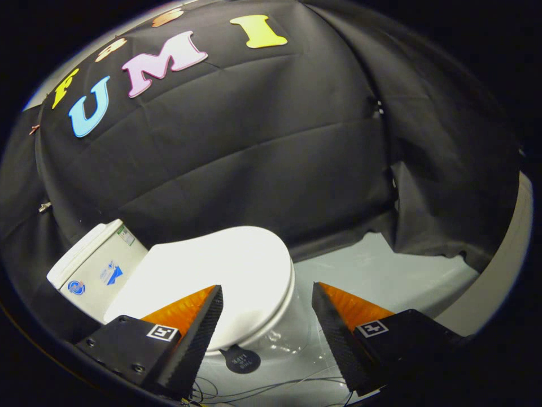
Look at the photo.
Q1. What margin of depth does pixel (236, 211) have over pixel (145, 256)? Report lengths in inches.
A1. 11.6 inches

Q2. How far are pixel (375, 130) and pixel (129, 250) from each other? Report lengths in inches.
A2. 41.7 inches

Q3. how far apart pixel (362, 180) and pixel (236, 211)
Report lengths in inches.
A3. 22.4 inches

